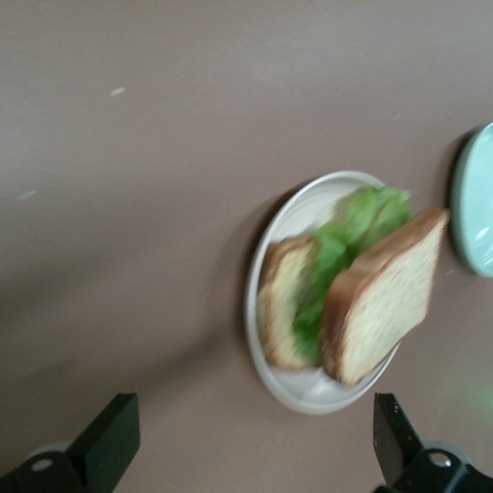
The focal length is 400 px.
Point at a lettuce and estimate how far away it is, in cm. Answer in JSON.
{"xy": [374, 211], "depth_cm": 33.9}
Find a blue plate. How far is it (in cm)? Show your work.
Pixel: (492, 175)
Endpoints: (490, 123), (490, 275)
Apparent size = 275 − 123 = 152 px
Actual size ≈ 19.5 cm
Depth = focal length × actual size / apparent size = 400 × 19.5 / 152 = 51.3 cm
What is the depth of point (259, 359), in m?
0.291
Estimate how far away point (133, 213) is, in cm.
24.1
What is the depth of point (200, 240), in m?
0.272
